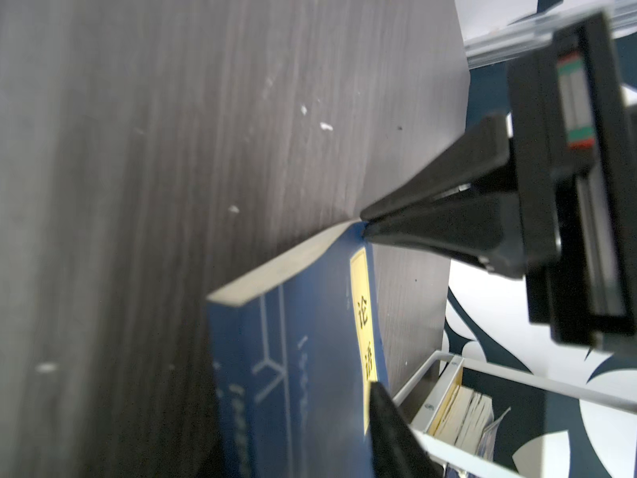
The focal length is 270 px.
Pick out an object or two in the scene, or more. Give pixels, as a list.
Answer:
- cover [289,351]

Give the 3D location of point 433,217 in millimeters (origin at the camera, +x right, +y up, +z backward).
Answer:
(48, 8, -110)

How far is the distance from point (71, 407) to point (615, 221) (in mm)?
143

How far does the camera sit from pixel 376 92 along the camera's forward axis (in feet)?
0.576

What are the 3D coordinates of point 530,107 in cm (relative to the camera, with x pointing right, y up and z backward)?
(7.2, 4.2, -9.1)

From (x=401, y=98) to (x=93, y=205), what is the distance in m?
0.213

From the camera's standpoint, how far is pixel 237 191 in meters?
0.094

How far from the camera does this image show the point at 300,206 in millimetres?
122

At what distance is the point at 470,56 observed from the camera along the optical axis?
18.12 inches

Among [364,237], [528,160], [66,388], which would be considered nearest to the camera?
[66,388]

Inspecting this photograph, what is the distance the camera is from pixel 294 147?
0.116 m

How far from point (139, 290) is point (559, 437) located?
1.800 feet

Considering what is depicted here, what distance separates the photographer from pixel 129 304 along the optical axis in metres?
0.070

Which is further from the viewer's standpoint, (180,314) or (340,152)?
(340,152)

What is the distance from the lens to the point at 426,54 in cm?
25.5

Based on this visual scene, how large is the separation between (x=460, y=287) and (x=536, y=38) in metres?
0.381

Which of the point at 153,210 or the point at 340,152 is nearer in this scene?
the point at 153,210

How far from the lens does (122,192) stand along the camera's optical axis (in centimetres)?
6.7
